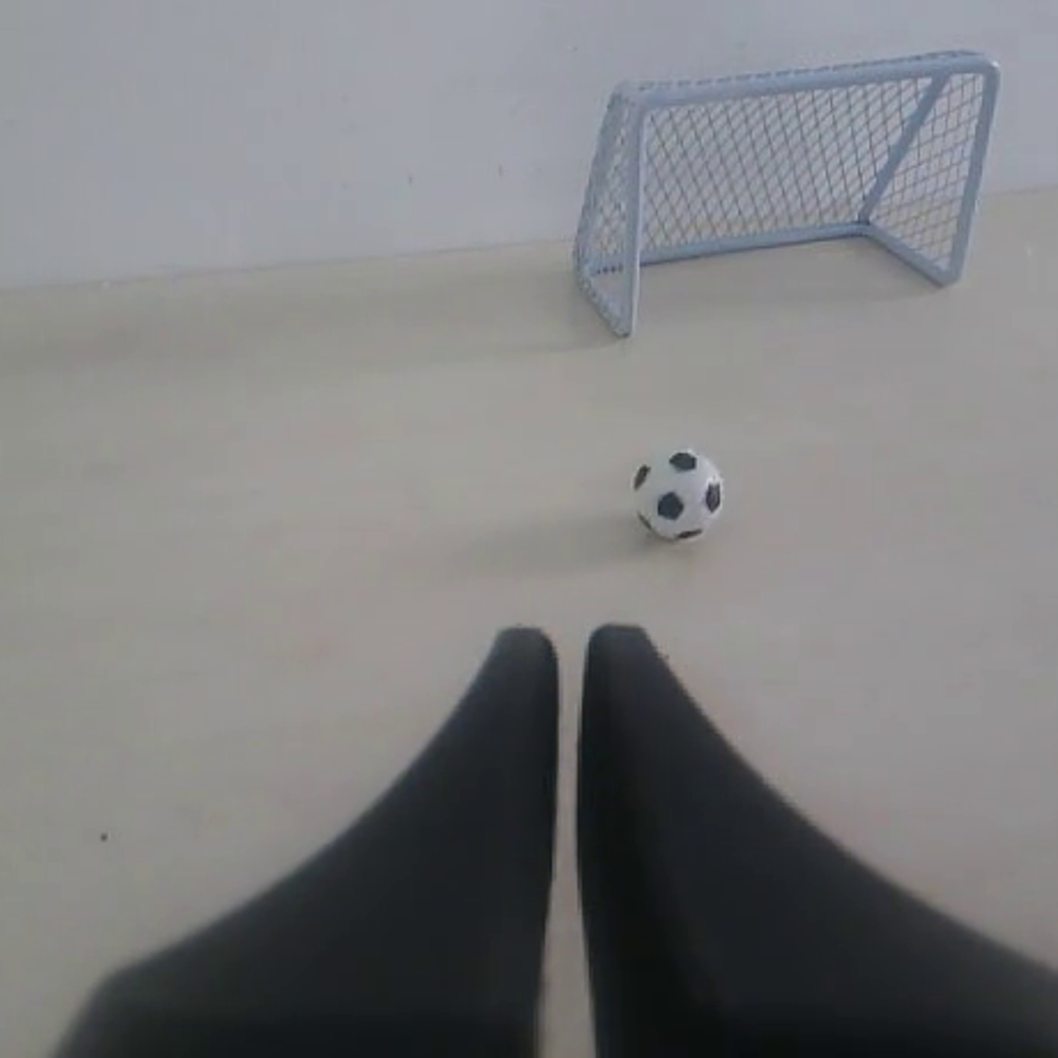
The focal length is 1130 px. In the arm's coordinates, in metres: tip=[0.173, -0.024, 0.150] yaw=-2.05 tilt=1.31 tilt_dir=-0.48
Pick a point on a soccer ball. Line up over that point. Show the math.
Soccer ball: pixel (677, 488)
Going straight down, the gripper lands: below the image
Error right in the image ≈ 0.039 m
Error up in the image ≈ 0.267 m
Image right, in the arm's axes = (cos(yaw), sin(yaw)) = (cos(-2.05), sin(-2.05)) = (-0.461, -0.887)
Image up, in the arm's axes = (-sin(yaw), cos(yaw)) = (0.887, -0.461)
Move = error right * image right + error up * image up = 0.039 * (-0.461, -0.887) + 0.267 * (0.887, -0.461) = (0.219, -0.158) m
Goal = tip + move = (0.173, -0.024) + (0.219, -0.158) = (0.392, -0.182) m
Distance to move = sqrt(0.219^2 + (-0.158)^2) = 0.270 m
Lined up before the move (within 0.02 m)? 0.270 >= 0.02, so no
